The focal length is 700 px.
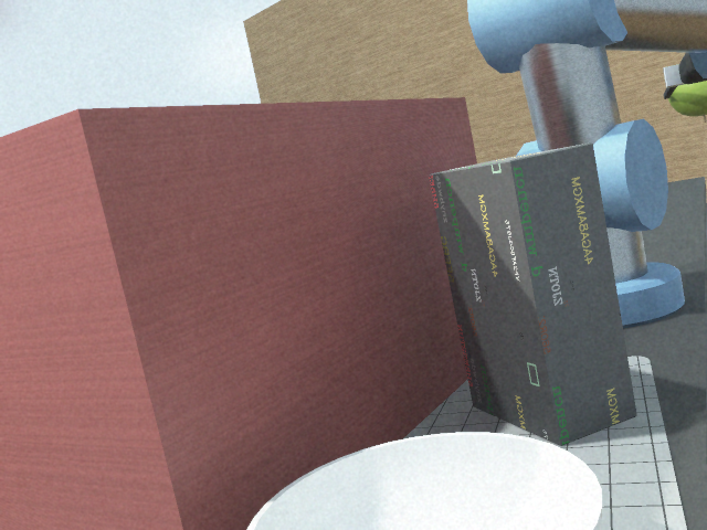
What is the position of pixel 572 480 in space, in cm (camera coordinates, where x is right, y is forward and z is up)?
(8.7, 27.7, -8.5)

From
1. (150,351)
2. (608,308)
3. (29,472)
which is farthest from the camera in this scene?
(608,308)

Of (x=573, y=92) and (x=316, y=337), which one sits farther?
(x=573, y=92)

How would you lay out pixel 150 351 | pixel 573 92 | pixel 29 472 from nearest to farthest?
pixel 150 351
pixel 29 472
pixel 573 92

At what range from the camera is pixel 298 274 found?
383 millimetres

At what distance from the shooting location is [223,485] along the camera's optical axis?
31.9cm

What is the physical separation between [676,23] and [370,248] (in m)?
0.36

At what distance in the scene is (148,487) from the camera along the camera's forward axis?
30.2 centimetres

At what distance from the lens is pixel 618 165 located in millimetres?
581

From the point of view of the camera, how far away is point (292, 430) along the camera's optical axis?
36.4 centimetres

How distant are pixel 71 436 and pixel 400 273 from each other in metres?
0.24

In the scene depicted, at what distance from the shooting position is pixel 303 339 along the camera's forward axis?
0.38 meters

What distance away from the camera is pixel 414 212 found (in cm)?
50.6

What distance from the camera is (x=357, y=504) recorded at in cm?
32.2

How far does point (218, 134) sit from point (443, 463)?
190mm

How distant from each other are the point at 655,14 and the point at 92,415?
54.1 cm

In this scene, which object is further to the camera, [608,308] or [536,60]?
[536,60]

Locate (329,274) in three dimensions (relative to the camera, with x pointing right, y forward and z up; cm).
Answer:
(-1.4, 40.7, -0.5)

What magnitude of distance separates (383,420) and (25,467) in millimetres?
203

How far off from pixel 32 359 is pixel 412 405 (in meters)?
0.24

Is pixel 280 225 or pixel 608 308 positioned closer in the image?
pixel 280 225

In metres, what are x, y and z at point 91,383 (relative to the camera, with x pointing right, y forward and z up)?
(-0.115, 0.308, -0.052)

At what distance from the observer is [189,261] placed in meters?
0.32
